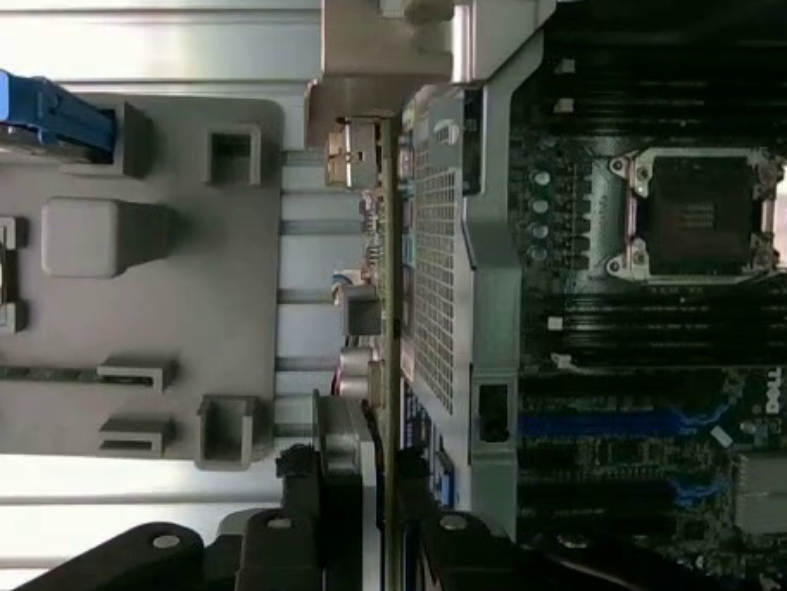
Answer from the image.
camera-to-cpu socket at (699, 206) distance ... 375 millimeters
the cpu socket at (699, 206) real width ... 84 millimeters
